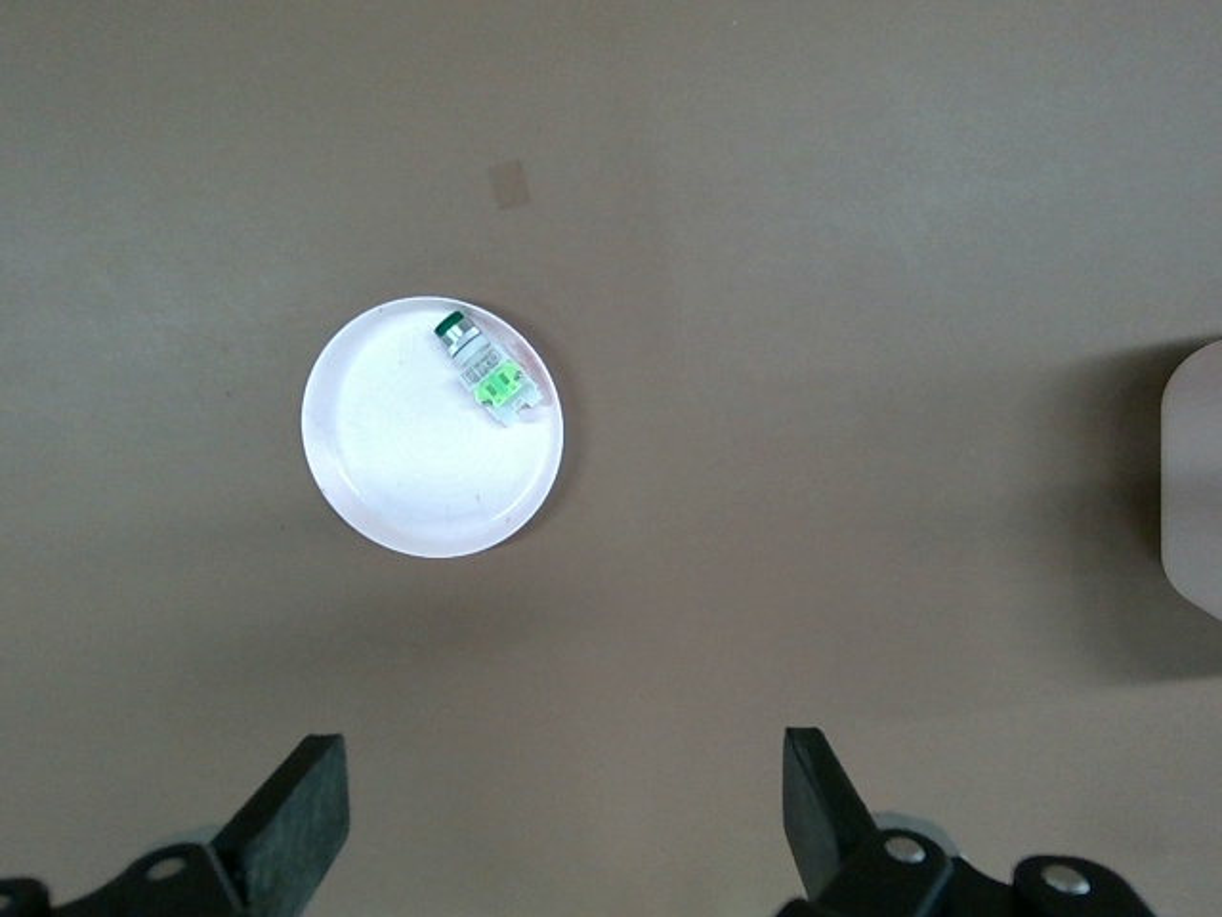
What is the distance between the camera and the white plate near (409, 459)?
about 54.2 cm
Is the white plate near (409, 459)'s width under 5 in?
no
